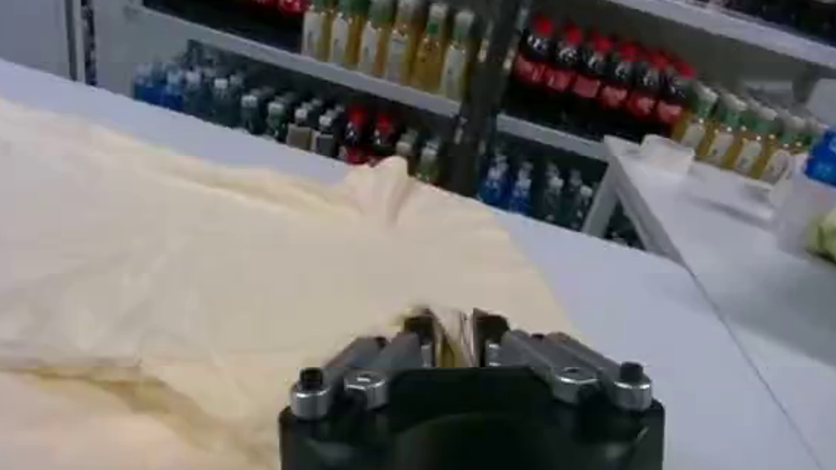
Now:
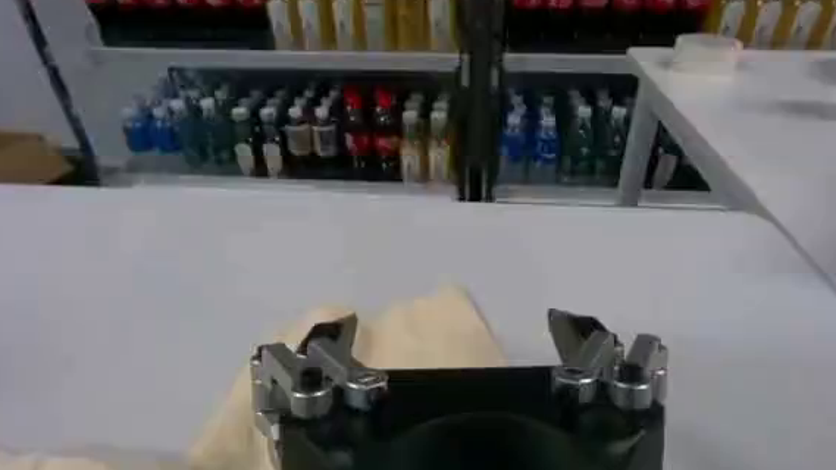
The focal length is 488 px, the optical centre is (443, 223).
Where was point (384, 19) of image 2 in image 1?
[404, 56]
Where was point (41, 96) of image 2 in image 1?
[47, 36]
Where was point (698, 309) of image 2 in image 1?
[621, 306]
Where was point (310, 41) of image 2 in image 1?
[334, 56]
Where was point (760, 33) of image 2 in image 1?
[712, 155]
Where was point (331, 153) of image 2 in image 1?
hidden
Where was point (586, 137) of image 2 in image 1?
[554, 206]
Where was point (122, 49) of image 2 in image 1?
[158, 13]
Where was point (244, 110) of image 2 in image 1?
[253, 99]
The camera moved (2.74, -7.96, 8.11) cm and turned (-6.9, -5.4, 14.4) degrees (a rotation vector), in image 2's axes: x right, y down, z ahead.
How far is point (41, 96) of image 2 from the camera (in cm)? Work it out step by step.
Same point in image 1: (47, 36)
Lens distortion: small
With the camera's turn undone = (47, 36) rotated by (6.9, 5.4, -14.4) degrees = (65, 80)
Disparity in x = 65 - 41 = 24 px
Pixels from centre = 65 - 443 = -378 px
Depth = (focal length × move right - pixels from centre × move ahead) / disparity = (488 × 2.74 - (-378) × 8.11) / 24 = (1337.12 - (-3065.58)) / 24 = 4402.7 / 24 = 183.4 cm
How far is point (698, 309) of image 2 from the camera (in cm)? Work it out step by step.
Same point in image 1: (621, 306)
Lens distortion: small
With the camera's turn undone = (621, 306) rotated by (6.9, 5.4, -14.4) degrees = (681, 195)
Disparity in y = 195 - 309 = -114 px
Pixels from centre = 195 - 223 = -28 px
Depth = (focal length × move down - pixels from centre × move ahead) / disparity = (488 × (-7.96) - (-28) × 8.11) / (-114) = (-3884.48 - (-227.08)) / (-114) = -3657.4 / (-114) = 32.1 cm
